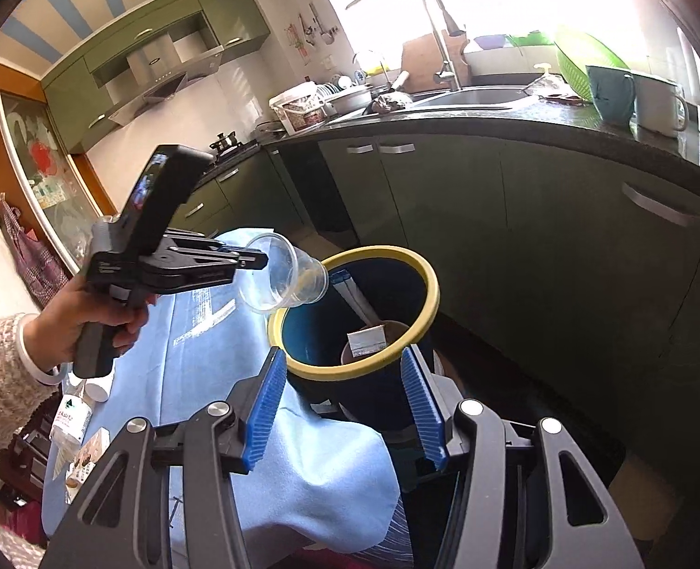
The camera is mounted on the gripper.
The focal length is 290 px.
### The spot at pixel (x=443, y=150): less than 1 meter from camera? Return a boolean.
true

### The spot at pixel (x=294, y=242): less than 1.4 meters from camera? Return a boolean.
false

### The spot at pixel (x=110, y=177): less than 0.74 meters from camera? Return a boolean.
false

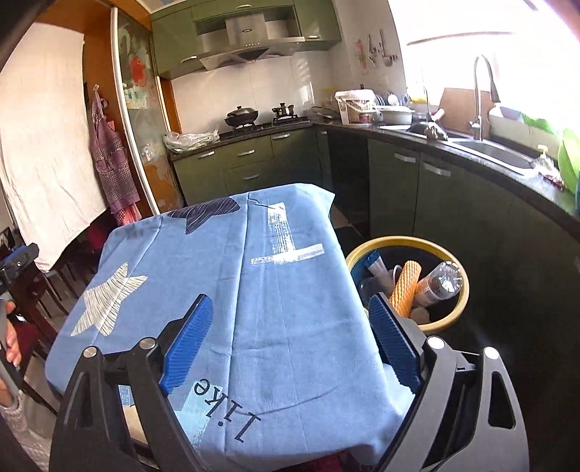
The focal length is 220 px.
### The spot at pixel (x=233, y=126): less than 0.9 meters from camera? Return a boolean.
false

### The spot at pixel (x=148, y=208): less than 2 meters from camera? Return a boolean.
true

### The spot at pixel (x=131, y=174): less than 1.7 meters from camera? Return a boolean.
true

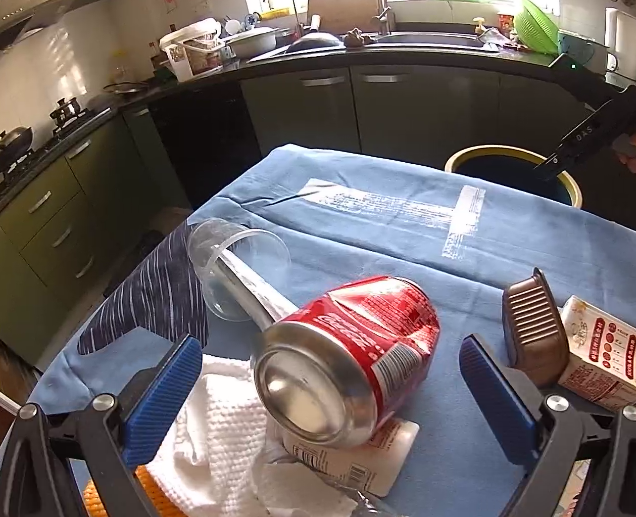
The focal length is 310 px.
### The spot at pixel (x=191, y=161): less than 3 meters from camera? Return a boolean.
true

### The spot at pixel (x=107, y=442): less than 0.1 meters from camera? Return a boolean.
true

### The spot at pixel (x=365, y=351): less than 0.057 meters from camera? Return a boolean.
false

